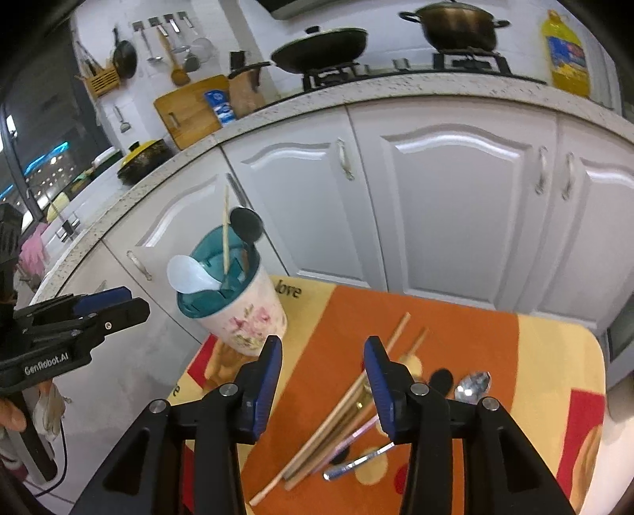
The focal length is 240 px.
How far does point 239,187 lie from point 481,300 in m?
0.88

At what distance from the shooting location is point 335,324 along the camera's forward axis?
12.42 inches

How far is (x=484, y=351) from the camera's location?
0.22 meters

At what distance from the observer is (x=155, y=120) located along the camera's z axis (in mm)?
729

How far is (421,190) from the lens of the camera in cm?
49.2

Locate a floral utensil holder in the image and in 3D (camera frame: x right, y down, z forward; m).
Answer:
(248,317), at (-0.078, 0.039, 0.258)

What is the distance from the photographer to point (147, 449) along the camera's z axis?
4.4 cm

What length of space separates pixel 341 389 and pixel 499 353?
186 millimetres

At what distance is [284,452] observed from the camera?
21.5 cm

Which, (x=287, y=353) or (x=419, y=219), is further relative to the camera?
(x=419, y=219)

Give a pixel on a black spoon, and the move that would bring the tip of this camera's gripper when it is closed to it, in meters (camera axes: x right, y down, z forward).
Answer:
(441, 380), offset (0.128, 0.068, 0.090)

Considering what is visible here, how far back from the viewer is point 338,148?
1.662ft

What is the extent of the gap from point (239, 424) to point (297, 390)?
0.22 meters

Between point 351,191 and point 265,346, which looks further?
point 351,191

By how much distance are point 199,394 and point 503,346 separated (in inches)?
15.86

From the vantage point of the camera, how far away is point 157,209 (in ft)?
1.77

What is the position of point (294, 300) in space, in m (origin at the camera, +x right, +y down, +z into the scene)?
(-0.037, 0.030, 0.368)

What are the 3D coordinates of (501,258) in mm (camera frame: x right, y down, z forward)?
(465, -57, 495)

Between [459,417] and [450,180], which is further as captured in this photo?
[450,180]
